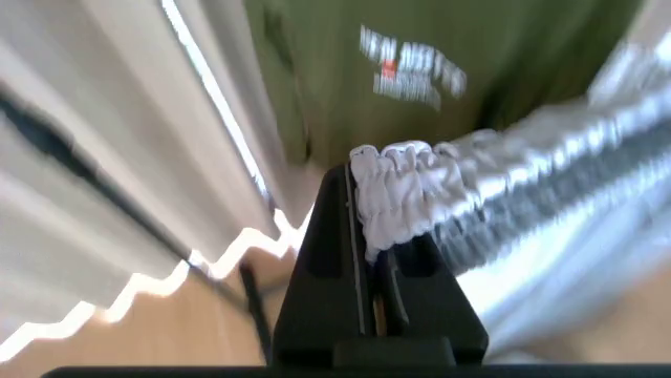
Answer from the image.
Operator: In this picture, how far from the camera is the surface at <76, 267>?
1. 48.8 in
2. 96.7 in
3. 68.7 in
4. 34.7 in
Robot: 4.
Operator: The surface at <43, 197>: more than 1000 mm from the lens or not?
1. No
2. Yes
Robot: 1.
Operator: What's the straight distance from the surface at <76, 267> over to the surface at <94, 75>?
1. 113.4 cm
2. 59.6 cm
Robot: 2.
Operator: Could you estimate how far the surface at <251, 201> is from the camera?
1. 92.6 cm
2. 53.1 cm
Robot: 1.
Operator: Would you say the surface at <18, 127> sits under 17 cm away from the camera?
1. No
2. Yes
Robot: 1.
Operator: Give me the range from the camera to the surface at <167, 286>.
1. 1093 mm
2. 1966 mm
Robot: 1.
